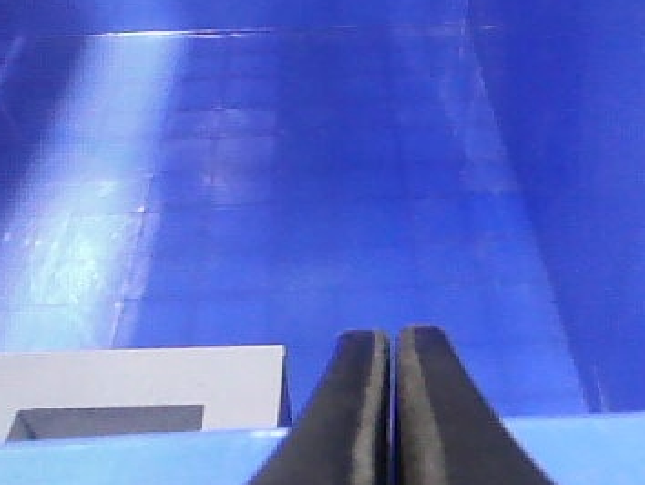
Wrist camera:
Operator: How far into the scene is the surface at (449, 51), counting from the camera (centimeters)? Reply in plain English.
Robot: The depth of the surface at (449, 51) is 54.1 centimeters.
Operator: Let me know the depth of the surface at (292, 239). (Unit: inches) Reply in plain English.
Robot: The distance between the lens and the surface at (292, 239) is 16.5 inches.
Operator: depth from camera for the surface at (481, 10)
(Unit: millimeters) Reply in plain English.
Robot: The surface at (481, 10) sits 513 millimeters from the camera.
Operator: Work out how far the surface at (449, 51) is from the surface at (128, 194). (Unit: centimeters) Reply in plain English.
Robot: Taking depth into account, the surface at (449, 51) and the surface at (128, 194) are 21.4 centimeters apart.
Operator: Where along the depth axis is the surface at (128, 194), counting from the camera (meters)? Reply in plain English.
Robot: The distance from the camera to the surface at (128, 194) is 0.451 meters.
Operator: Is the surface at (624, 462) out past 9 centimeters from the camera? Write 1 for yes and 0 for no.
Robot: 1
